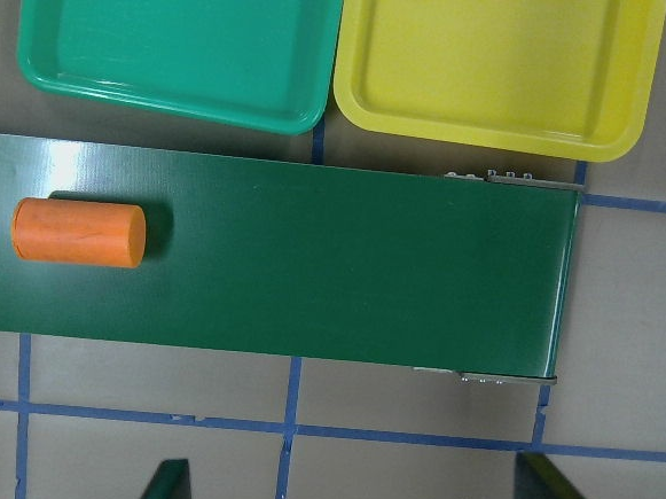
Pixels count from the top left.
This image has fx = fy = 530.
In the pointing direction, the distance still to close between the jaws and the orange cylinder @ (x=53, y=229) is 8.9 in.
The horizontal offset in the image from the tool tip to the orange cylinder @ (x=53, y=229) is 7.6 in to the left.
